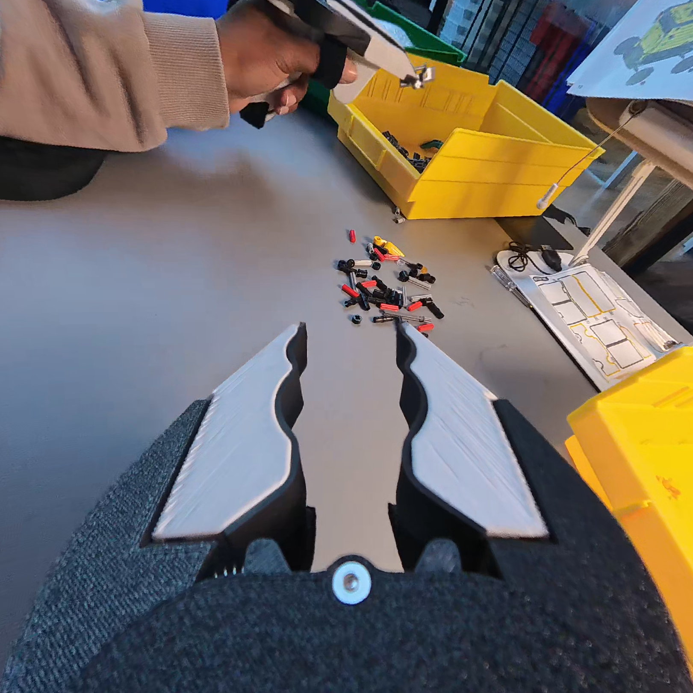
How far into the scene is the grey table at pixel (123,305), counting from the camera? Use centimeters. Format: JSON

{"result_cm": 22.5}

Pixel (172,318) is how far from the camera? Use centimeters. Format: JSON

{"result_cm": 22.9}

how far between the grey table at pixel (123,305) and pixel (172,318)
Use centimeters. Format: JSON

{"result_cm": 3.0}

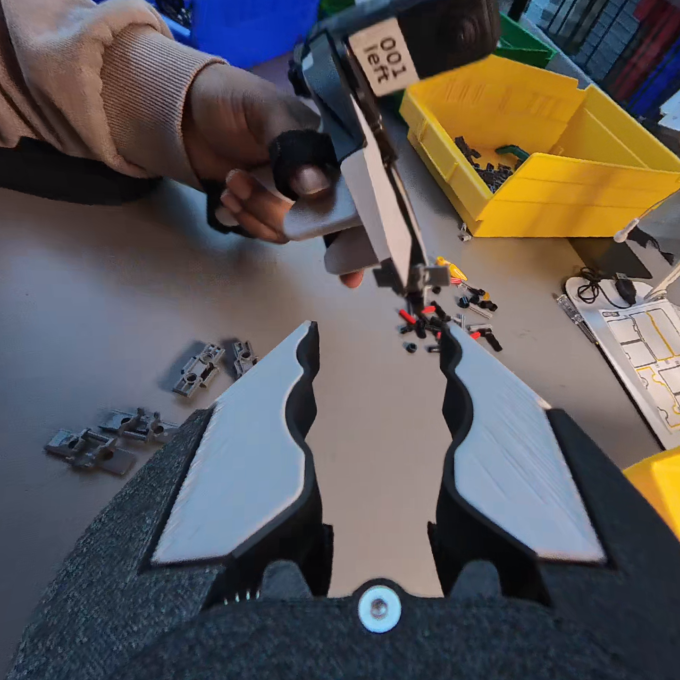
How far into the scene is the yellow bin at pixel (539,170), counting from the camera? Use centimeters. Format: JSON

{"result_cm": 33.5}

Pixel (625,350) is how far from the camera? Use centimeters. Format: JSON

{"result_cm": 33.3}

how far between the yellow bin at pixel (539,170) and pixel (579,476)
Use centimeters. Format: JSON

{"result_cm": 34.8}

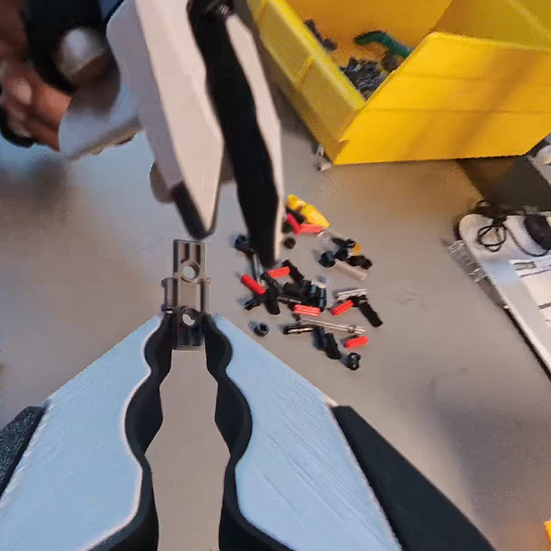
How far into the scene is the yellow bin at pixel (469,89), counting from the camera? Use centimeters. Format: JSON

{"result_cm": 38.5}

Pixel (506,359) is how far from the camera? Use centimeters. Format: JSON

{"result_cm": 32.9}

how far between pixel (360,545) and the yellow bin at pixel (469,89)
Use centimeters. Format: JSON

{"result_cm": 38.1}

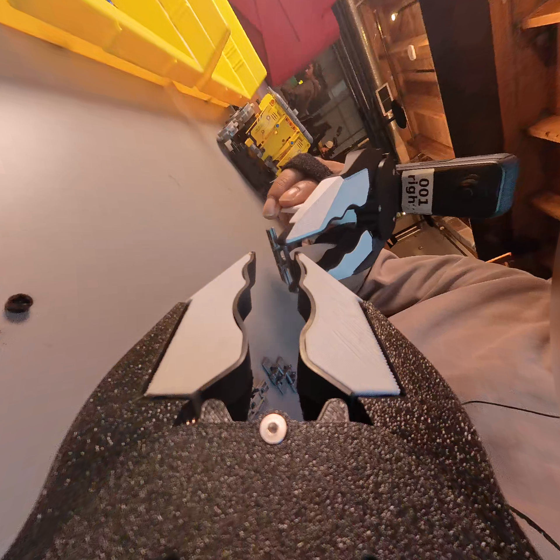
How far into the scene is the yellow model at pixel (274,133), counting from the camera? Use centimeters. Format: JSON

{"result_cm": 34.9}

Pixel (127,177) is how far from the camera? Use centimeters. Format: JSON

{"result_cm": 18.2}

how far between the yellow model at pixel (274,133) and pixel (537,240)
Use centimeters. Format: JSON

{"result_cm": 541.7}

